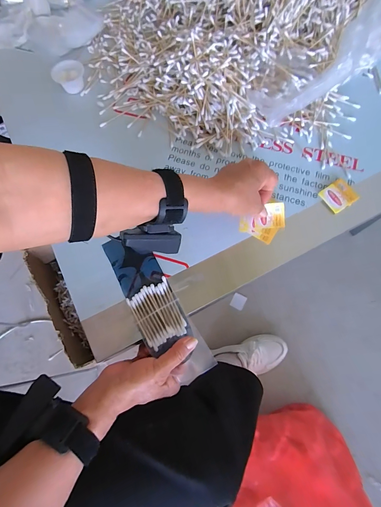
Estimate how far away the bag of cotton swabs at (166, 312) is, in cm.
36.5
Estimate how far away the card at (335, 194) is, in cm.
40.7
